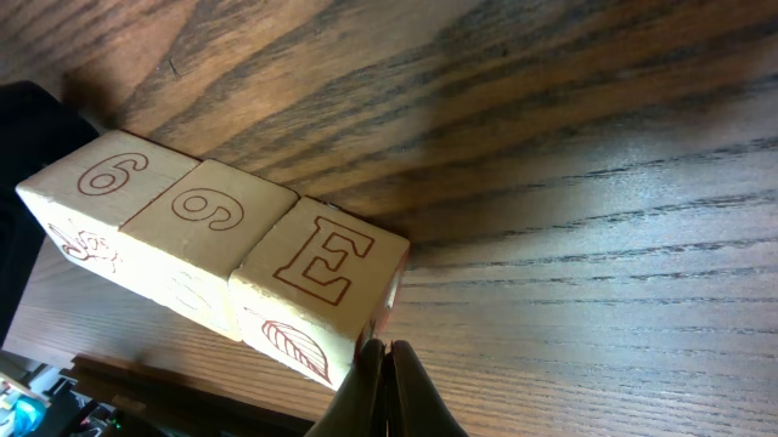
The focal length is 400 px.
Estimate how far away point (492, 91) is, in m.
0.07
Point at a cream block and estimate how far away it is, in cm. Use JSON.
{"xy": [314, 281], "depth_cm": 8.5}
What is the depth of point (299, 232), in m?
0.09
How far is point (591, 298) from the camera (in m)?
0.09
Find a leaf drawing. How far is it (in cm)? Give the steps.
Pixel: (285, 335)
Edge pixels: (264, 324), (327, 365)
Span in the image = √((327 - 264)² + (365 - 324)²) = 75 px
Actual span ≈ 1.7 cm
Depth = focal length × actual span / span in the image = 400 × 1.7 / 75 = 9.1 cm
